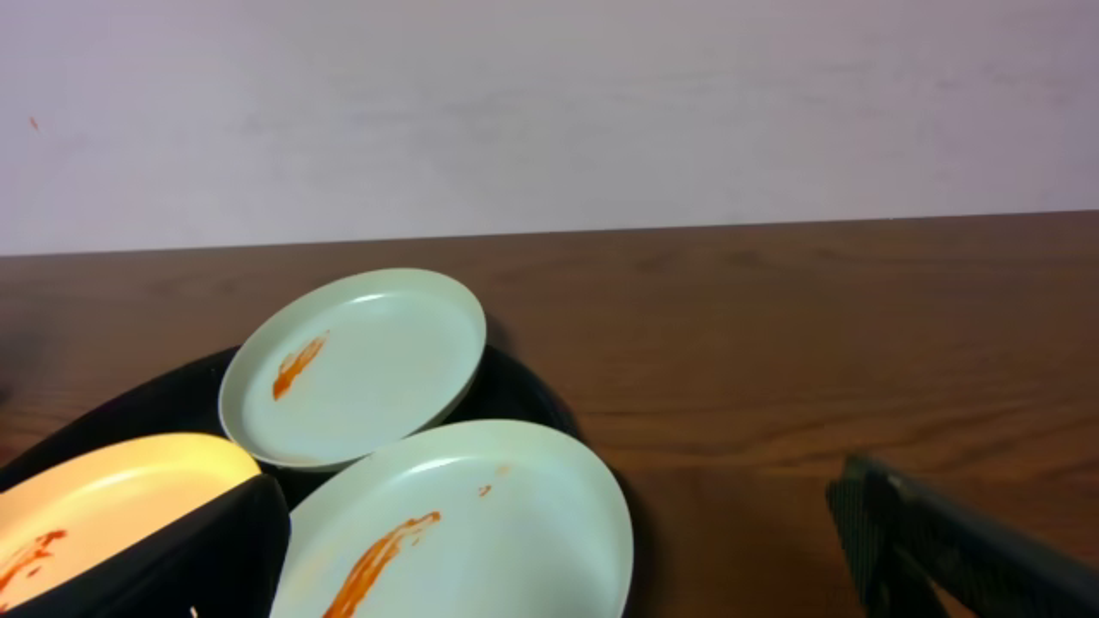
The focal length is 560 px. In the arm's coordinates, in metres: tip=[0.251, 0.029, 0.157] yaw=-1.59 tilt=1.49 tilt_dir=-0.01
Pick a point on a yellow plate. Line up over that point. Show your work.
Yellow plate: at (100, 500)
Spot straight below the gripper: below the picture
Error right in the picture: about -0.277 m
Error up in the picture: about 0.160 m
Picture right, in the arm's axes = (cos(yaw), sin(yaw)) = (cos(-1.59), sin(-1.59)) = (-0.019, -1.000)
Picture up, in the arm's axes = (-sin(yaw), cos(yaw)) = (1.000, -0.019)
Move = error right * picture right + error up * picture up = -0.277 * (-0.019, -1.000) + 0.160 * (1.000, -0.019) = (0.165, 0.274) m
Target = tip + move = (0.251, 0.029) + (0.165, 0.274) = (0.416, 0.303) m
Distance to move = sqrt(0.165^2 + 0.274^2) = 0.320 m
Lined up already (within 0.02 m)? 0.320 >= 0.02, so no
